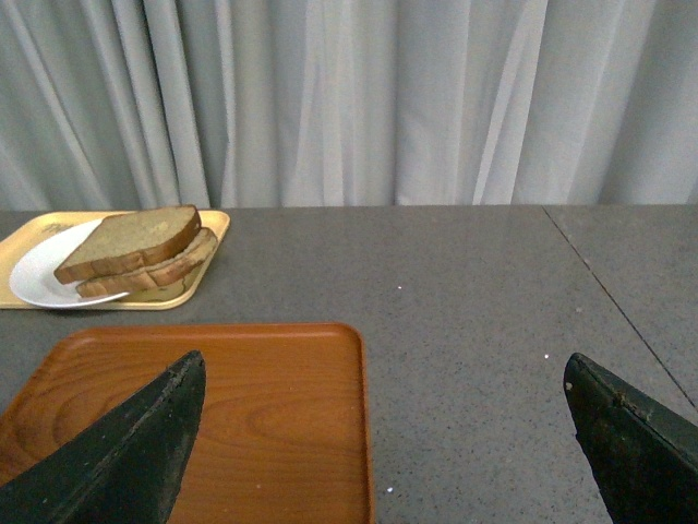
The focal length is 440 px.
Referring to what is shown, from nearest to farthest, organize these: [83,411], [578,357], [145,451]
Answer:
[145,451]
[578,357]
[83,411]

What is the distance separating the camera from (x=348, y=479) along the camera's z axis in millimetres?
317

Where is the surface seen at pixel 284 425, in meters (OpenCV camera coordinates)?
(-0.054, 0.130, 0.356)

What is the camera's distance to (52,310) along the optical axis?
48.9 centimetres

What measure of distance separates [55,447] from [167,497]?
0.341 metres

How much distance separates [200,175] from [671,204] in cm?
74.5

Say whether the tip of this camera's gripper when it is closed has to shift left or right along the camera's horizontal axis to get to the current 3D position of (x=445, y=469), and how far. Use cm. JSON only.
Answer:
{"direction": "right", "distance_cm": 6.4}

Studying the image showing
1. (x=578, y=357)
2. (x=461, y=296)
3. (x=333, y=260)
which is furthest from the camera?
(x=333, y=260)

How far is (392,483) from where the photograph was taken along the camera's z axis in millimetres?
316

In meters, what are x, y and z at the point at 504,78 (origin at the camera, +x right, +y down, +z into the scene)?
(0.199, -0.243, 0.554)

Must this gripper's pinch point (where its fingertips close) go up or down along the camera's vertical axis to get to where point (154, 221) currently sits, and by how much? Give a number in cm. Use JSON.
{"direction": "up", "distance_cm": 7.7}

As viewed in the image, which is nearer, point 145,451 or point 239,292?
point 145,451

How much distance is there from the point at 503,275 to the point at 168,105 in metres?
0.506

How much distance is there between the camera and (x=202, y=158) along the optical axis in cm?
66.5

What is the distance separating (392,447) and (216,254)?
356mm

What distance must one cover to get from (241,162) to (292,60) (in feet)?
0.572

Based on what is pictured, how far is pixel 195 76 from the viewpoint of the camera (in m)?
0.596

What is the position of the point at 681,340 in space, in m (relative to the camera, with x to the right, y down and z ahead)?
(0.338, 0.074, 0.439)

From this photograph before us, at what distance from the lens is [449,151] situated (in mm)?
620

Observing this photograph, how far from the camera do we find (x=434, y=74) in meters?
0.559

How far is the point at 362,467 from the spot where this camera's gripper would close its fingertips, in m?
0.258

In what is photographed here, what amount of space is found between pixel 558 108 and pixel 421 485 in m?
0.522

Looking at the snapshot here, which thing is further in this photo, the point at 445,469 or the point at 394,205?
the point at 394,205

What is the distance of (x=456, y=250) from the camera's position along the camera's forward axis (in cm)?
58.6

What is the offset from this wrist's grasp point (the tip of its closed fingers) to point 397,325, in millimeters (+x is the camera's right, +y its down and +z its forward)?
(43, 39, 358)

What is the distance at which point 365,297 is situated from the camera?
501mm
